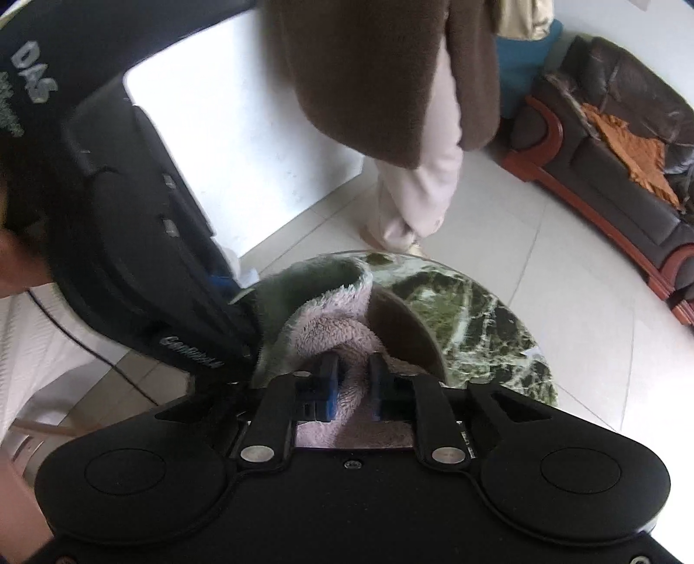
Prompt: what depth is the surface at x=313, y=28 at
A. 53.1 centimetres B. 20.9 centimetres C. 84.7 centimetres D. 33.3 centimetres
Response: D.

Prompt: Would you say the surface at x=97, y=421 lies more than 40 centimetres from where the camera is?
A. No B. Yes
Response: B.

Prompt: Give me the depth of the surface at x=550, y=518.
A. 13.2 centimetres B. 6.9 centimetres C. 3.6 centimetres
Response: C.

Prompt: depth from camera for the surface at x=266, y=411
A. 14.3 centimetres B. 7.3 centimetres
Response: B.

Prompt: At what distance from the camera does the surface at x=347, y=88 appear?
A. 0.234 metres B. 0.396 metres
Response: B.

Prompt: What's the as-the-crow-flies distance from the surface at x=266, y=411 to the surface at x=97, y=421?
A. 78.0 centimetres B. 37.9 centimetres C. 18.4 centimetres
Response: A.

